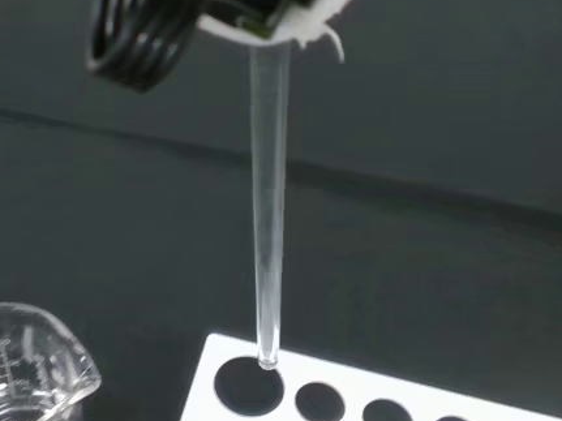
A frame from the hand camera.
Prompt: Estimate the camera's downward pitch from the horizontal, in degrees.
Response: 46

